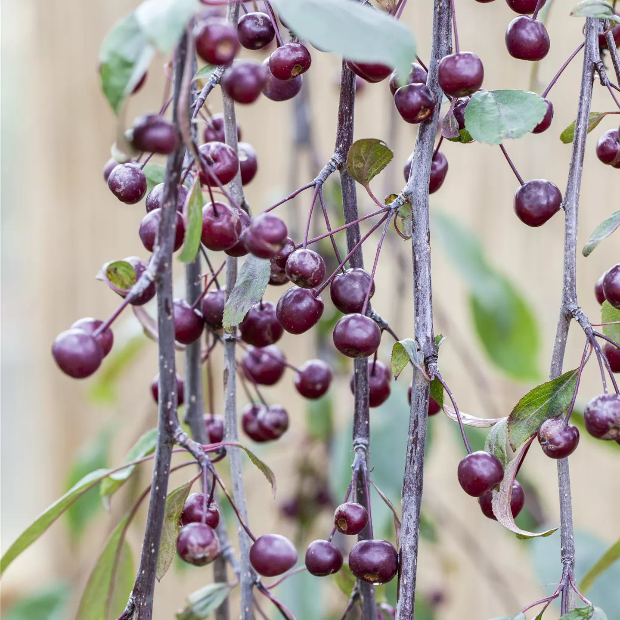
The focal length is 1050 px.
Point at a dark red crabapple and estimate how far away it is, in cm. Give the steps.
Pixel: (77, 353)
Opposite edges: (56, 336), (96, 369)
Apparent span = sqrt((96 - 56)^2 + (369 - 336)^2) = 52 px
True span: about 1.3 cm
Distance = focal length * true span / apparent span = 1050 * 1.3 / 52 = 26.2 cm
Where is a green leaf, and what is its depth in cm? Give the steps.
Pixel: (170, 528)
Opposite edges: (159, 580), (187, 482)
Apparent span = sqrt((187 - 159)^2 + (580 - 482)^2) = 102 px
True span: about 3.0 cm
Distance = focal length * true span / apparent span = 1050 * 3.0 / 102 = 30.9 cm
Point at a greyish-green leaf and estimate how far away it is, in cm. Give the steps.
Pixel: (540, 407)
Opposite edges: (508, 437), (578, 372)
Apparent span = sqrt((578 - 508)^2 + (437 - 372)^2) = 96 px
True span: about 2.7 cm
Distance = focal length * true span / apparent span = 1050 * 2.7 / 96 = 29.5 cm
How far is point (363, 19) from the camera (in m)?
0.249
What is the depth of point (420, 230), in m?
0.294
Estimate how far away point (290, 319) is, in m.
0.302
